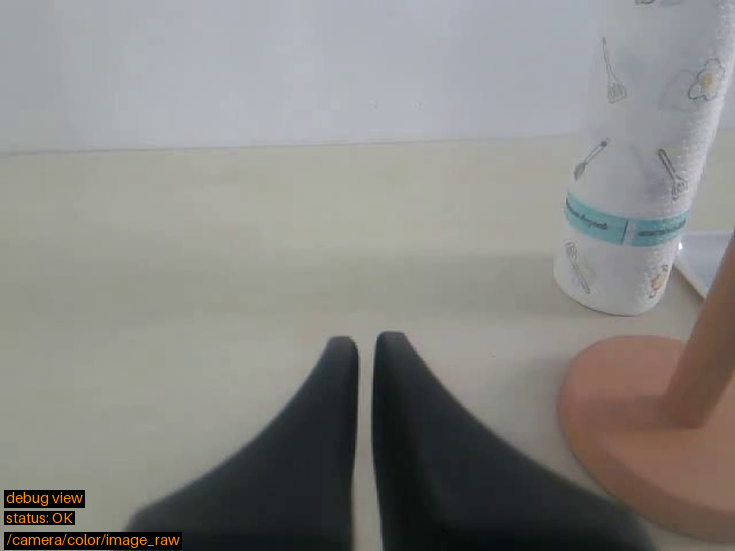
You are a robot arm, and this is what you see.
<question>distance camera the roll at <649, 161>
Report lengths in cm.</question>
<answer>The roll at <649, 161> sits about 35.4 centimetres away.</answer>
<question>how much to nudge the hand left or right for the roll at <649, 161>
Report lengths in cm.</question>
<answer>17.4 centimetres to the right or so.</answer>
